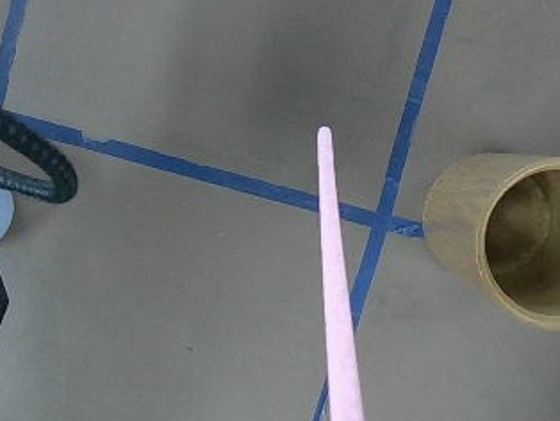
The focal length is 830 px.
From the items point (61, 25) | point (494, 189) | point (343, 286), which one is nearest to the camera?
point (343, 286)

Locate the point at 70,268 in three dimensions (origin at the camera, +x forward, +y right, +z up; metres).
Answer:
(0.512, -0.129, -0.036)

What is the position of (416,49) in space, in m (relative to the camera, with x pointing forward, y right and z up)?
(0.504, 0.083, 0.098)

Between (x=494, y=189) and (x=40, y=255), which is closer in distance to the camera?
(x=494, y=189)

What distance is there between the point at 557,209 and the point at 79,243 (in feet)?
0.945

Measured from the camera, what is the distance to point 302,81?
504mm

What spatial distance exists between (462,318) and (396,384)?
0.059m

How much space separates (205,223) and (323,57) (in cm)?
12.4

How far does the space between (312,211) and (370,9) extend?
0.413ft

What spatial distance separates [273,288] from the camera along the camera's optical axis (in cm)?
51.6

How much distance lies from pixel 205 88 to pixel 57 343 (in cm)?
18.3

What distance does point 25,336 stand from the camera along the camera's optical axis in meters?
0.516

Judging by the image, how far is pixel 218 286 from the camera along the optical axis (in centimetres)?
51.5

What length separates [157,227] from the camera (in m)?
0.511

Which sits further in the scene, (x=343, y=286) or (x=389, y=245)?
(x=389, y=245)

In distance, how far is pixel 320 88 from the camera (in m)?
0.505

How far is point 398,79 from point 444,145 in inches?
1.95

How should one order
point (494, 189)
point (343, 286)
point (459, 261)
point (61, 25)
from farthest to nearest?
point (61, 25), point (459, 261), point (494, 189), point (343, 286)

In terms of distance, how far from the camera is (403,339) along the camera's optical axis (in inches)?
20.49

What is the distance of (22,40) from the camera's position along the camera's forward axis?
1.637ft

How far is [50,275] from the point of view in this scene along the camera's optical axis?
51.2 cm

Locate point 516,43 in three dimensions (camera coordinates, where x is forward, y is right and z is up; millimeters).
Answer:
(505, 143, 101)

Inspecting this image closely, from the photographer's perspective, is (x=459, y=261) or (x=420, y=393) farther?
(x=420, y=393)
